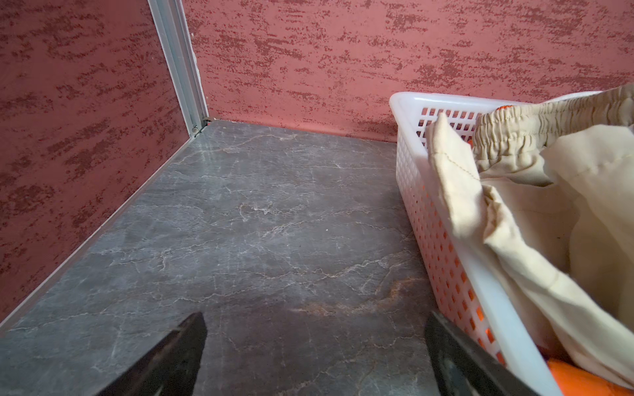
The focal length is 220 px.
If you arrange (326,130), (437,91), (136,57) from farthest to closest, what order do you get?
(326,130) → (437,91) → (136,57)

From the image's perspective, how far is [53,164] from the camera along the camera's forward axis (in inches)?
9.31

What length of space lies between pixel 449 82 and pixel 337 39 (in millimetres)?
196

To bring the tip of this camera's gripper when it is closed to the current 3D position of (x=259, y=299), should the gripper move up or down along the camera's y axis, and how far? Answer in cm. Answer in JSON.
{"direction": "down", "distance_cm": 3.4}

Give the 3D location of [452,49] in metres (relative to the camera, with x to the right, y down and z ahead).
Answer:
(0.211, -0.210, 0.340)

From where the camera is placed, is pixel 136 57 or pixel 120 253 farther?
pixel 136 57

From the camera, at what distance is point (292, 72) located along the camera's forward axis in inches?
15.40

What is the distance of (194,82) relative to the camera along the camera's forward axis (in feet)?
1.344

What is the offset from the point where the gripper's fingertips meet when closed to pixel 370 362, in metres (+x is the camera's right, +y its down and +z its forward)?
(0.043, 0.067, 0.074)

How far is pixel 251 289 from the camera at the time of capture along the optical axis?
201mm

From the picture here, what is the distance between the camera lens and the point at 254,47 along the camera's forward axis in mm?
375

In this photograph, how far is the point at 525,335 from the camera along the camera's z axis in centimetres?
9.3

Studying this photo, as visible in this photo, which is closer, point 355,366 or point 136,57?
point 355,366

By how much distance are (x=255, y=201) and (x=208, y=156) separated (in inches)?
4.84

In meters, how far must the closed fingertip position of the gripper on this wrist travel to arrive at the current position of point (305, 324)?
0.101

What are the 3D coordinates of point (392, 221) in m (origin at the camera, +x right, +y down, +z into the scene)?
(0.094, 0.029, 0.270)

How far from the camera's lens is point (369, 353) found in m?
0.172

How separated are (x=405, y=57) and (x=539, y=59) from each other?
194 millimetres

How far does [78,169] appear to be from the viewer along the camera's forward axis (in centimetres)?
26.2

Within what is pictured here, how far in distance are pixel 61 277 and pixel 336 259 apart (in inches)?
9.71

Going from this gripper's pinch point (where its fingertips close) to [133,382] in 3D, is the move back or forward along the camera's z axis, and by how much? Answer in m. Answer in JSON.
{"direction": "back", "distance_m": 0.033}

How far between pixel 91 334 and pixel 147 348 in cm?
4.6

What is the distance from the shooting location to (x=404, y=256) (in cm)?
23.7

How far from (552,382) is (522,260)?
42 millimetres

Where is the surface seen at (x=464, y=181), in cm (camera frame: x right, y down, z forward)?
(7.9, -0.7, 11.7)

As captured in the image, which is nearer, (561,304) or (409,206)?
(561,304)

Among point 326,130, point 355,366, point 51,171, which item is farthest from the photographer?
point 326,130
